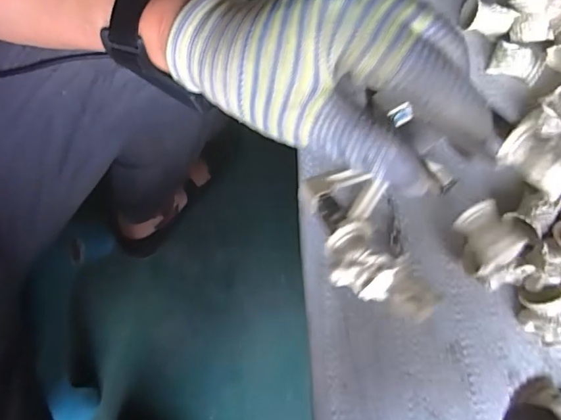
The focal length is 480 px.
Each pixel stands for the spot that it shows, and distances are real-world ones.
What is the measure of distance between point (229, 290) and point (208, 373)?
11.6cm

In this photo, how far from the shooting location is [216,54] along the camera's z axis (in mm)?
227

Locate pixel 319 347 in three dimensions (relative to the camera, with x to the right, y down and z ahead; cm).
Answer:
(2.2, 8.0, 30.6)

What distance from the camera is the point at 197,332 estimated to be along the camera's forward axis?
70.6cm

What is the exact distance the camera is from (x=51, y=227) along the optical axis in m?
0.447

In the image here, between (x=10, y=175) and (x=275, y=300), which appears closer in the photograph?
(x=10, y=175)

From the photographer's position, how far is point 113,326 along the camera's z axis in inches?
27.68

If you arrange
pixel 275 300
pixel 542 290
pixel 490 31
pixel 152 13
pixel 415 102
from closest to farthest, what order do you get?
pixel 415 102, pixel 152 13, pixel 542 290, pixel 490 31, pixel 275 300

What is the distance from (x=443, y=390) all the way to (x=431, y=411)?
1.4 centimetres

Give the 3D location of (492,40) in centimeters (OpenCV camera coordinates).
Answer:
(14.8, -12.1, 33.7)

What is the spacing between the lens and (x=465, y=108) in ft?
0.659

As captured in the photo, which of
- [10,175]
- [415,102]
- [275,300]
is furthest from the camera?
[275,300]

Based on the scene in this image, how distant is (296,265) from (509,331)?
392 millimetres

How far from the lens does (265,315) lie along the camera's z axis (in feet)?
2.291

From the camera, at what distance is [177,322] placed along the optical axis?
0.708 metres

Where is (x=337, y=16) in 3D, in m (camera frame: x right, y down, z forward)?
(0.023, -0.080, 0.190)

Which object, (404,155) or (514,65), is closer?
(404,155)

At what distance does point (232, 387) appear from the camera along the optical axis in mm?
695

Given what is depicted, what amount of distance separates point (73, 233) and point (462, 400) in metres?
0.460

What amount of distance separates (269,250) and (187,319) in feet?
0.510

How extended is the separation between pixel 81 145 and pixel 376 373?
0.925 ft

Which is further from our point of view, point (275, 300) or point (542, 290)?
point (275, 300)

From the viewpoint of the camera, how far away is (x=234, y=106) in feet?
0.774
